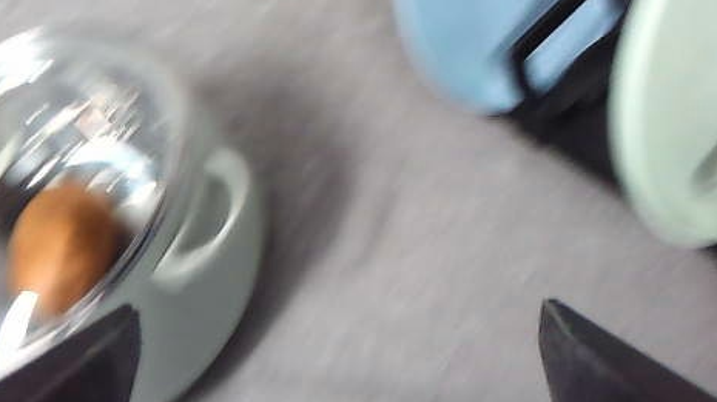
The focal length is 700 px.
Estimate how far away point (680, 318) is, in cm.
39.4
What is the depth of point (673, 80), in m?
0.351
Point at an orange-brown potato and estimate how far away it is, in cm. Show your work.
Pixel: (65, 241)
Edges: (29, 290), (99, 193)
Size in the image = sqrt((99 - 29)**2 + (290 - 193)**2) = 120 px
True size ~ 7.6 cm
Distance from the camera = focal length * true size / size in the image = 700 * 7.6 / 120 = 44.3 cm
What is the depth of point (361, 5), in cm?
61.4
